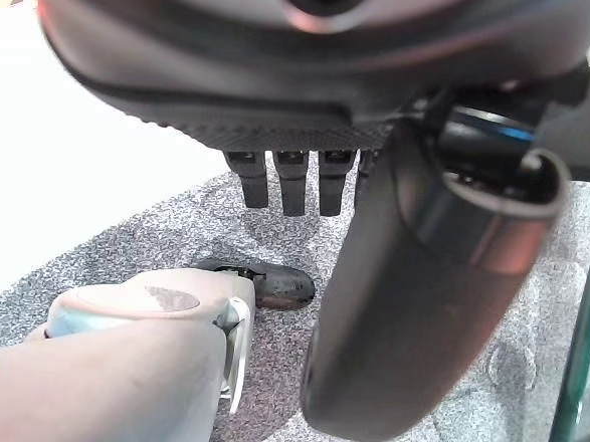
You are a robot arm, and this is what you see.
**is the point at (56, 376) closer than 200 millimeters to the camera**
yes

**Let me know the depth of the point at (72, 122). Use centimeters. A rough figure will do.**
I'd estimate 48 centimeters.

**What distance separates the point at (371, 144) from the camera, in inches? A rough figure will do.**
About 3 inches.

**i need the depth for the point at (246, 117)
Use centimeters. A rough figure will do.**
7 centimeters or so.

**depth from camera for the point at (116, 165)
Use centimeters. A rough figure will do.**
Roughly 47 centimeters from the viewpoint.

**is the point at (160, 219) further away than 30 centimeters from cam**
yes

